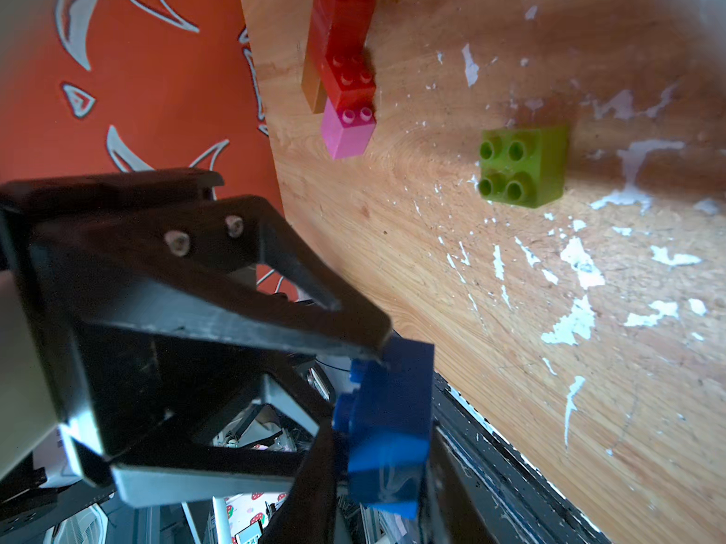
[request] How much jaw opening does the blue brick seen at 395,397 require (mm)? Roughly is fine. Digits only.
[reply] 27
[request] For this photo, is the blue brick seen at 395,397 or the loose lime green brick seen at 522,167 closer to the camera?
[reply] blue brick
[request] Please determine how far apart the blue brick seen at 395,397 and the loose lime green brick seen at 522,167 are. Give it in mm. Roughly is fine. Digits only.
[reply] 107
